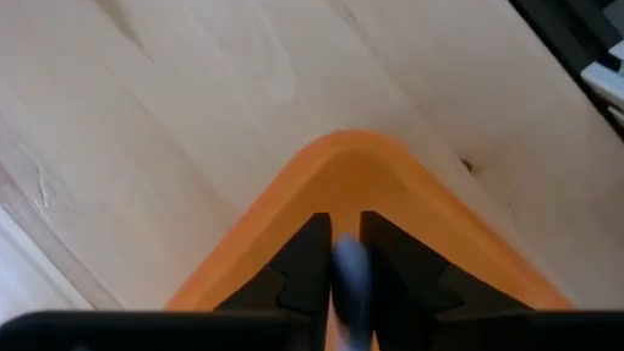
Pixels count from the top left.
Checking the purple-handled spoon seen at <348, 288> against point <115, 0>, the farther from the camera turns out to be point <115, 0>.
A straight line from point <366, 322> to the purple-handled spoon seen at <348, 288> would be 0.3 inches long.
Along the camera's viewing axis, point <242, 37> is 6.1 inches out.
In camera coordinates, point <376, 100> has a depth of 6.0 inches.
